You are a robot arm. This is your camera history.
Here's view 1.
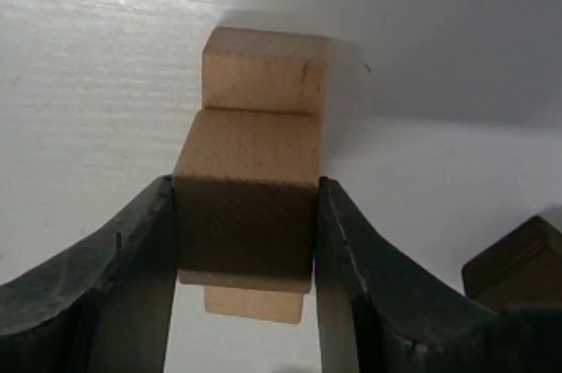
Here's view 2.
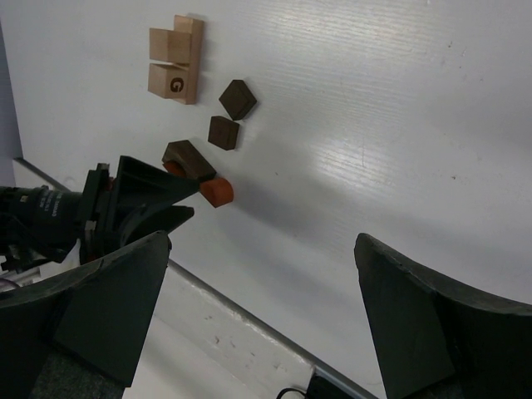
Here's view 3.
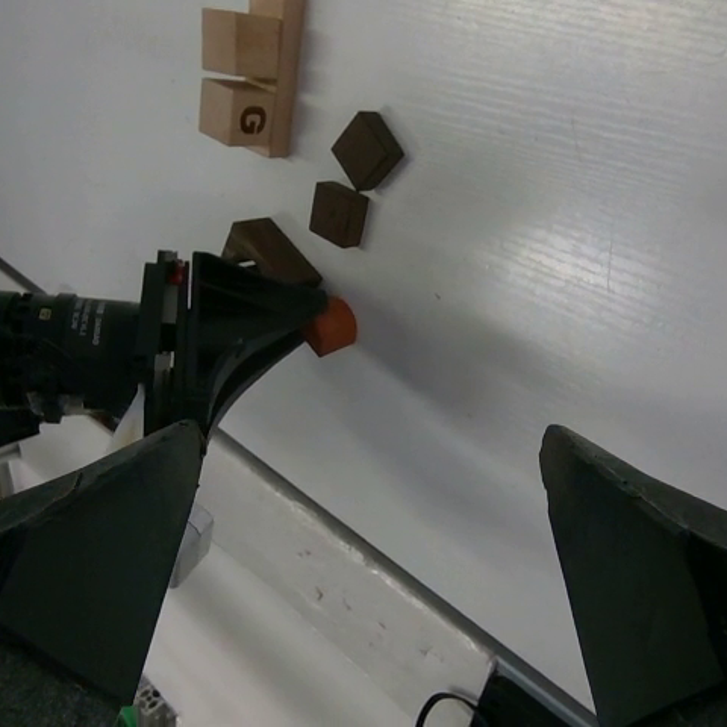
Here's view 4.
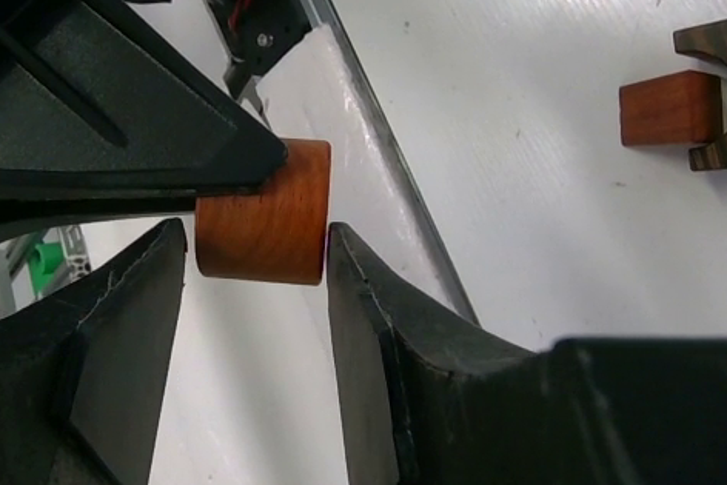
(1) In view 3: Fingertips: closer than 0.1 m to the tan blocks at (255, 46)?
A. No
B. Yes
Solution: A.
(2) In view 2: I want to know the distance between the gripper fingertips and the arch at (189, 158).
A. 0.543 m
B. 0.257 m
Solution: B.
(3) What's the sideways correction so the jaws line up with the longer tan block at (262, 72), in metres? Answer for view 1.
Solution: right by 0.003 m
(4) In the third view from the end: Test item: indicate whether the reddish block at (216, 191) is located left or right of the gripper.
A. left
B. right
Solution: A.
